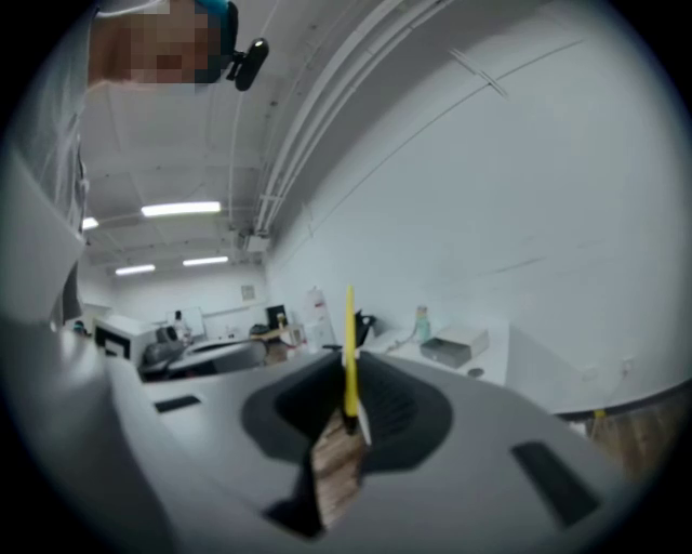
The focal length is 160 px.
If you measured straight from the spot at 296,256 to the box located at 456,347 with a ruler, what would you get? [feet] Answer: Roughly 9.4 feet.
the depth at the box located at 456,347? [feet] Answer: Roughly 2.2 feet.
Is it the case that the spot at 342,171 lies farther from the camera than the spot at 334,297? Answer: No.
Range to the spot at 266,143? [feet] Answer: Roughly 6.7 feet.
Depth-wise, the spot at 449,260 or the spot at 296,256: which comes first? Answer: The spot at 449,260.
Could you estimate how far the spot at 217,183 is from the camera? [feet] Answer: Roughly 8.0 feet.
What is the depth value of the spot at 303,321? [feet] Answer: Roughly 10.6 feet.
